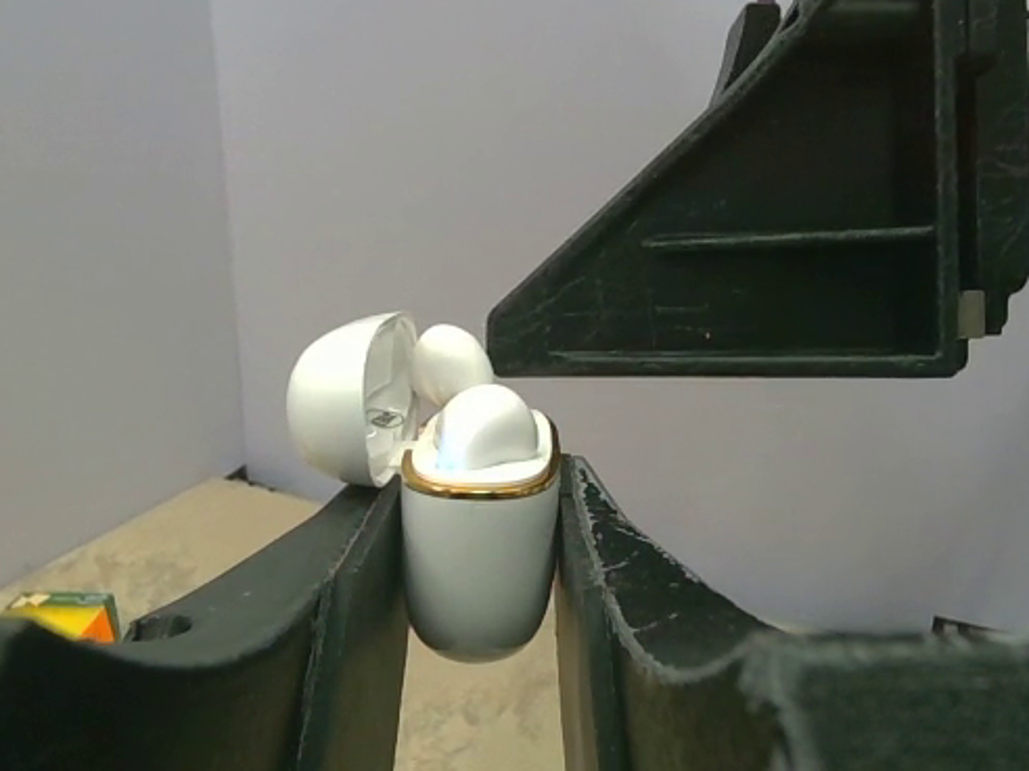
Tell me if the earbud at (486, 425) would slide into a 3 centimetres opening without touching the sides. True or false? True
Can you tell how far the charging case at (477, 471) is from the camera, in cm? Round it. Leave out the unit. 11
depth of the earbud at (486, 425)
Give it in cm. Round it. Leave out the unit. 11
